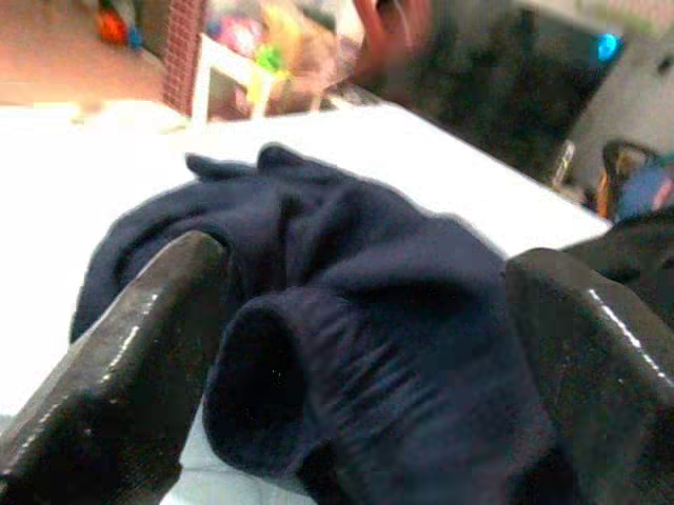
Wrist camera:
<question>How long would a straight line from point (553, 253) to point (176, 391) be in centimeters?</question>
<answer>~8.0 cm.</answer>
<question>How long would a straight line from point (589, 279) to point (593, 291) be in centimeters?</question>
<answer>~0.5 cm.</answer>
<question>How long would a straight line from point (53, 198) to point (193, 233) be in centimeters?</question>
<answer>~24.1 cm.</answer>
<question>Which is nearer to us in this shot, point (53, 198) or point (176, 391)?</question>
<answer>Point (176, 391).</answer>
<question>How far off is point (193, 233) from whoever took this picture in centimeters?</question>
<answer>~9.8 cm.</answer>
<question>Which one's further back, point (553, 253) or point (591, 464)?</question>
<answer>Point (553, 253).</answer>
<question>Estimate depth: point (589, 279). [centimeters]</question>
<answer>~7.9 cm.</answer>
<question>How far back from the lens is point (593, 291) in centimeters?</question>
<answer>~7.5 cm.</answer>
